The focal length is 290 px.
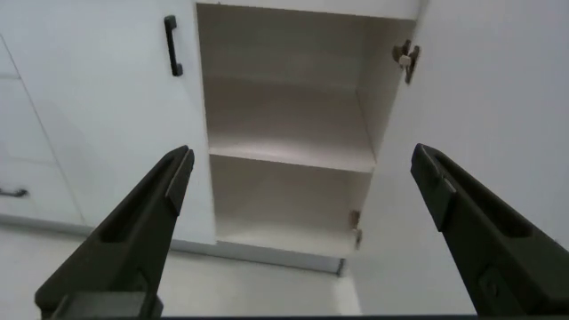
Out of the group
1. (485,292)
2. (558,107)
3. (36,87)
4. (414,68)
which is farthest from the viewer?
(36,87)

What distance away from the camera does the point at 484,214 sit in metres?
0.086

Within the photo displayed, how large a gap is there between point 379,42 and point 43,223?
114.4 centimetres

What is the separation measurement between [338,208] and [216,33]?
26.85 inches

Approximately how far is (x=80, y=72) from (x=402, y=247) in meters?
0.697

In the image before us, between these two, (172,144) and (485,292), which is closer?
(485,292)

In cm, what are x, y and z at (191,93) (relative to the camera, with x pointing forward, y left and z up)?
(56.9, 17.7, 13.3)

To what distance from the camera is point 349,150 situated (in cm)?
66.3

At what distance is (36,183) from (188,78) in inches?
23.19

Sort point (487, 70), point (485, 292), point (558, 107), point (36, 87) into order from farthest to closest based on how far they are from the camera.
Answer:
point (36, 87)
point (487, 70)
point (558, 107)
point (485, 292)

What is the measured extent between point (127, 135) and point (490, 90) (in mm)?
665

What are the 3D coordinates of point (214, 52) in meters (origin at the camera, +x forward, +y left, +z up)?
(0.972, 0.224, 0.368)

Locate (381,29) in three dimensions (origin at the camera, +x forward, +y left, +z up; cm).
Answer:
(69.0, -24.4, 31.7)

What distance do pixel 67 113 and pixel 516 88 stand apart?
794mm

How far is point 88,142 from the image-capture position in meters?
0.674

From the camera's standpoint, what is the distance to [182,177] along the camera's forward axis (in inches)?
4.30

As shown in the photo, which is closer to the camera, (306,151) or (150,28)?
(150,28)

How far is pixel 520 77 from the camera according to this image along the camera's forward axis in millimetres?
273

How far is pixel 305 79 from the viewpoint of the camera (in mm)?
988

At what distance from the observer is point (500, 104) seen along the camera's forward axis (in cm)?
29.4

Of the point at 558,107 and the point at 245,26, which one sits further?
the point at 245,26

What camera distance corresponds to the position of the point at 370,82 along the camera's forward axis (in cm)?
76.5

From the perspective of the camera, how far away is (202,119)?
1.957 ft
